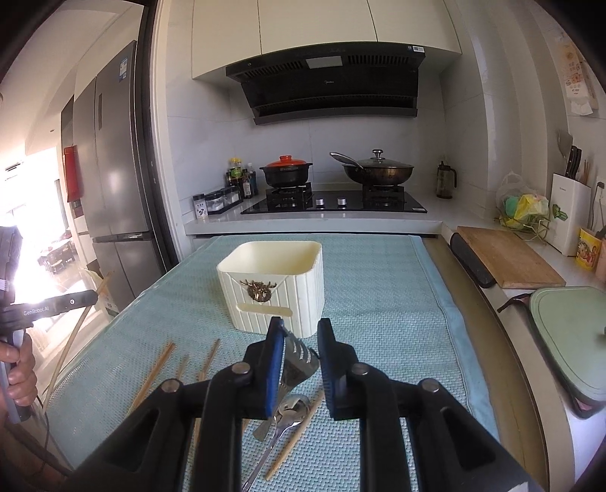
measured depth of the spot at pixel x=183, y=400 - 61 millimeters.
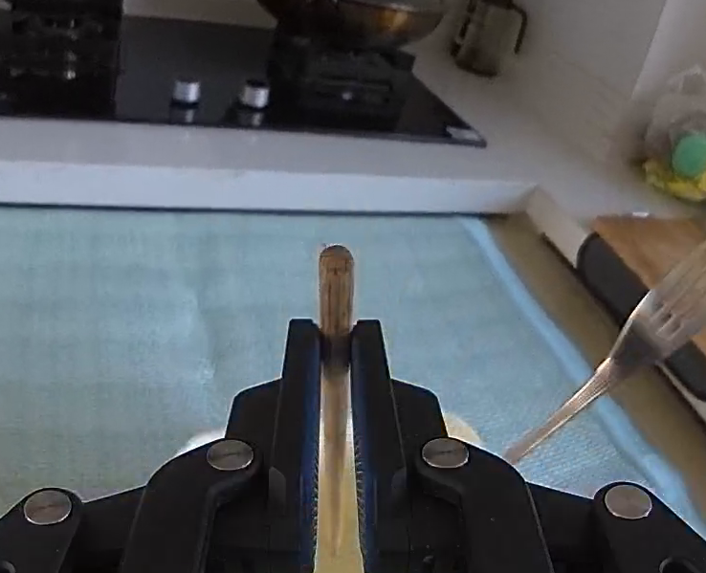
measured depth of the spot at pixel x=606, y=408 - 537 millimeters.
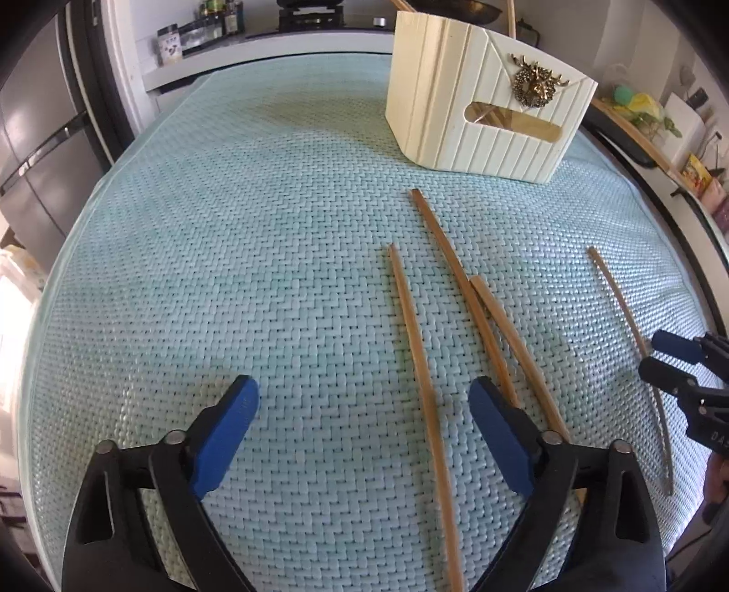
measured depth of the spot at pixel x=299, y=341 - 128 millimeters.
